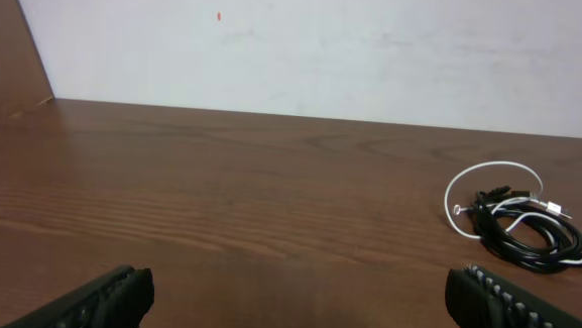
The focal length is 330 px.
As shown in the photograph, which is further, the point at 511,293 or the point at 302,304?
the point at 302,304

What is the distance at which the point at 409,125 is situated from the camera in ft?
1.967

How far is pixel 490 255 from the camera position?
324 mm

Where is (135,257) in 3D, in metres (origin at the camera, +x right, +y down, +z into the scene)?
(-0.148, 0.090, 0.315)

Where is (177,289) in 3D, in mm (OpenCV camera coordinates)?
(-99, 109, 286)

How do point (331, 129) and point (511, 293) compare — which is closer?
point (511, 293)

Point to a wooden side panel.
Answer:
(6, 57)

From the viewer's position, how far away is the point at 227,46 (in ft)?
1.907

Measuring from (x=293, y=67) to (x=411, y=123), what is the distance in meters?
0.239

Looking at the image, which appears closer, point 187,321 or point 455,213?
point 187,321

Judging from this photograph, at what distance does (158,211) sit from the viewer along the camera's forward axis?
0.376 meters

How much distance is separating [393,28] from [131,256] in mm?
491

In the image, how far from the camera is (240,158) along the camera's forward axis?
48.2 centimetres

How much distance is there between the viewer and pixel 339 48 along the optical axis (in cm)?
55.3

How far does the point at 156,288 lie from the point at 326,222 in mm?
180

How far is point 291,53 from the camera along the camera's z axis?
22.45 inches

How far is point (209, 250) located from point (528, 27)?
56.8 centimetres

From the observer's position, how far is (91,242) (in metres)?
0.332

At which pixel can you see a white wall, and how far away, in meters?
(329, 47), 0.556 meters
